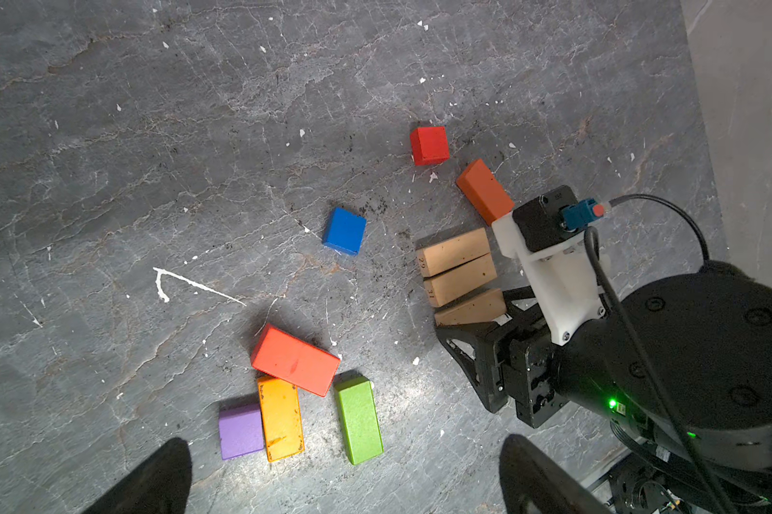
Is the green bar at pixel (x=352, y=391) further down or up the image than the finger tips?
Up
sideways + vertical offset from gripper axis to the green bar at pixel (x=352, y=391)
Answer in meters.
0.007 right, then 0.116 down
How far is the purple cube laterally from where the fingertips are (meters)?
0.078 left
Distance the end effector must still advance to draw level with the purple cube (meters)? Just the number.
0.108
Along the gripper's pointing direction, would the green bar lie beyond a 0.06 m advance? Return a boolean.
True
